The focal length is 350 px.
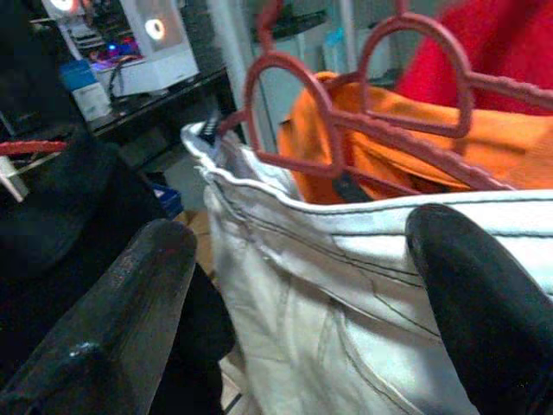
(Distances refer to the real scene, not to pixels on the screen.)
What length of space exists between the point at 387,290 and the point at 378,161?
9.3 centimetres

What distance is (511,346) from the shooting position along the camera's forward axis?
0.062 m

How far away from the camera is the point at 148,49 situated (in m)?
0.974

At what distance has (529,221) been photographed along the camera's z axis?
0.297 feet

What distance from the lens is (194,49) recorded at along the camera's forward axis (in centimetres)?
115.8

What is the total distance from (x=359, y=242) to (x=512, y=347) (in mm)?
62

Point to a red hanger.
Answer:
(346, 113)

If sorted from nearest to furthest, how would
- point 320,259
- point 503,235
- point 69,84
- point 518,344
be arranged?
1. point 518,344
2. point 503,235
3. point 320,259
4. point 69,84

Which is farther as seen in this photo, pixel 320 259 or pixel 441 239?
pixel 320 259

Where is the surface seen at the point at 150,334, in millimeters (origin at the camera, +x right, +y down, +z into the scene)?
(-27, 26, 73)

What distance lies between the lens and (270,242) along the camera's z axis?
0.178 m

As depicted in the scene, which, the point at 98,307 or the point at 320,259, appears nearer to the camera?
the point at 98,307

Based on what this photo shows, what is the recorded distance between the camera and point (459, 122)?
173 mm

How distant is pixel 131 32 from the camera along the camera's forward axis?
102.8cm

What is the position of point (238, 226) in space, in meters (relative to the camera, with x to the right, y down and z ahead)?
(-0.022, 0.009, 0.196)

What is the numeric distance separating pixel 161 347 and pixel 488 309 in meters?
0.070

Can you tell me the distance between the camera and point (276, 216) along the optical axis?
16.1 cm
